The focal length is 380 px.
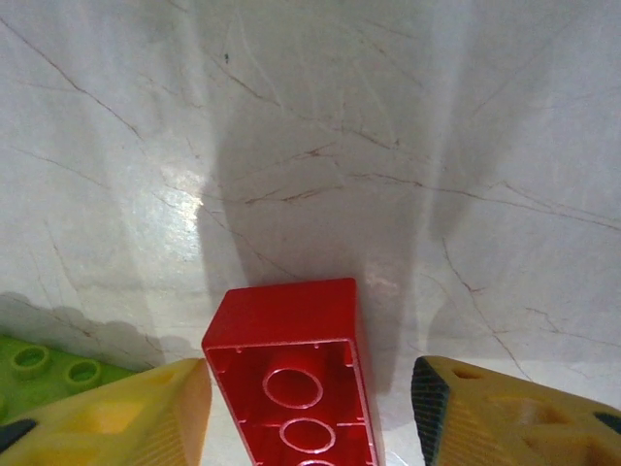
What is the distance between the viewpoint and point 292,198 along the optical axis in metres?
0.085

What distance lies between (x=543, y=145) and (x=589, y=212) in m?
0.019

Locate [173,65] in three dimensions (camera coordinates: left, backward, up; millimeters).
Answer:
(26, -75, 33)

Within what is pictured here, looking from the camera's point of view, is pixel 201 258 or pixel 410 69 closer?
pixel 410 69

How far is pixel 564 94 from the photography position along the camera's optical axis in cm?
6.9

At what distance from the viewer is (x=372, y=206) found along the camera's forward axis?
0.084m

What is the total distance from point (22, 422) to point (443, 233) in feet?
0.283

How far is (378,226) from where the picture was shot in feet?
0.281

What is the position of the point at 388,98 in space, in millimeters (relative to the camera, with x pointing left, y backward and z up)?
(-16, -73, 26)

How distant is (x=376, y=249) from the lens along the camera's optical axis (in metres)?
0.088

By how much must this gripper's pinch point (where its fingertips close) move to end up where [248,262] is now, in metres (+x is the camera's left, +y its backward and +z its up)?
(0.016, -0.002, 0.028)

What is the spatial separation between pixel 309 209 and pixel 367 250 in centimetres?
1.7

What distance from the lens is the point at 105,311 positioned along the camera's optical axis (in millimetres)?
109

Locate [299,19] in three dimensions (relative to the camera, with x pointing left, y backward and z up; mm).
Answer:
(1, -68, 39)

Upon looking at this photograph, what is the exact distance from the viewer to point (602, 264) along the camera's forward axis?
83 mm

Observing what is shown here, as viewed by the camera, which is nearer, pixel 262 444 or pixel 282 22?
pixel 282 22

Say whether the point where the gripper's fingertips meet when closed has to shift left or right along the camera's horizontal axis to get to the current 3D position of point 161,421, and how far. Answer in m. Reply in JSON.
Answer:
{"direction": "left", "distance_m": 0.026}

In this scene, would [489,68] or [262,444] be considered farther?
[262,444]

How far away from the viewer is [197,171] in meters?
0.085

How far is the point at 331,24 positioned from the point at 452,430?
0.078 metres

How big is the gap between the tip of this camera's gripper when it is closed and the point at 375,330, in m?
0.021

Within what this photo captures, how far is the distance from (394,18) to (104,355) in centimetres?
12.0

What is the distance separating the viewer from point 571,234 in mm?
81

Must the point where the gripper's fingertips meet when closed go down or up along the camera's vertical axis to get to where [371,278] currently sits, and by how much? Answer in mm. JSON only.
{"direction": "up", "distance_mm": 24}
